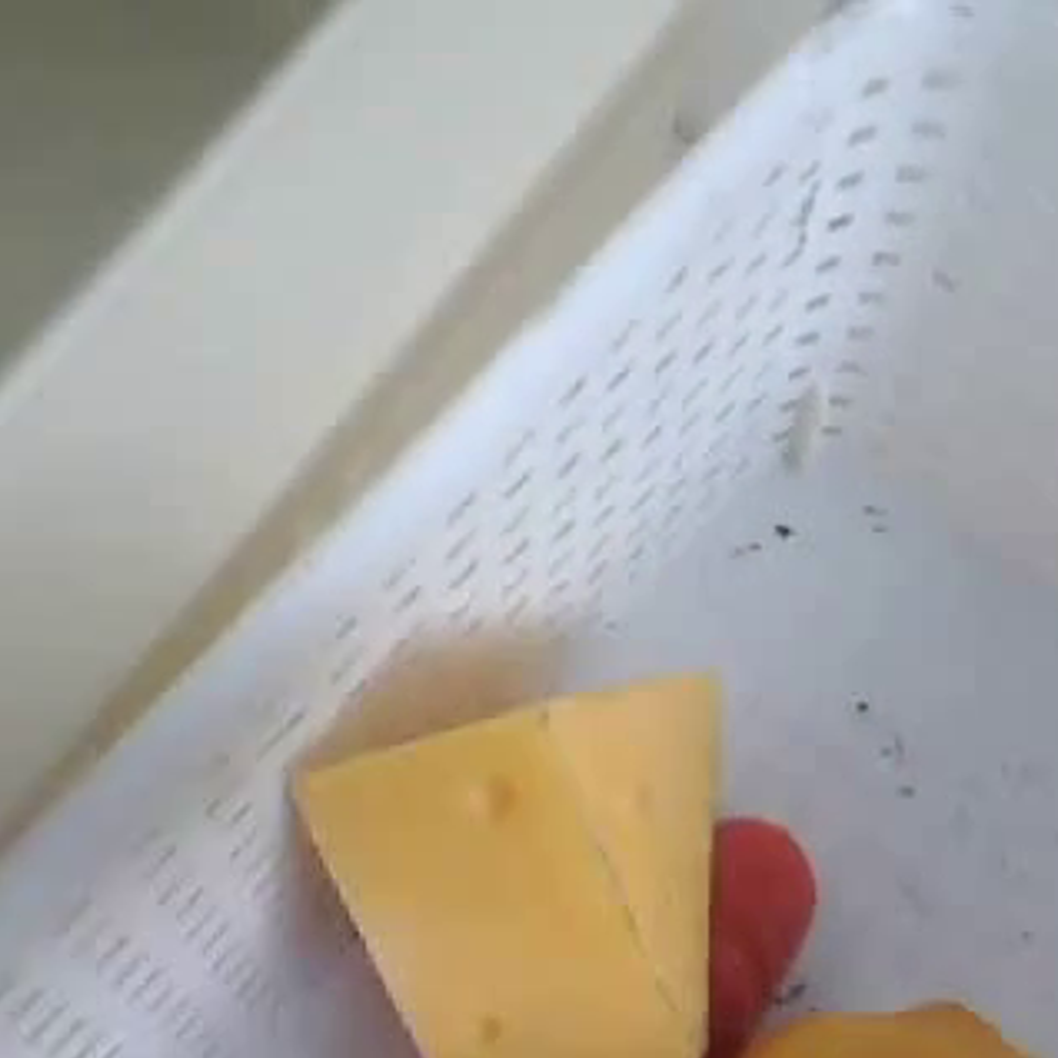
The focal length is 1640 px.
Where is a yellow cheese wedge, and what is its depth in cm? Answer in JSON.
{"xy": [514, 856], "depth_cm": 18.7}
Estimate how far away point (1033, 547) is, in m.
0.256
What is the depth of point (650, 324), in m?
0.191
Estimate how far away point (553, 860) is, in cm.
18.7
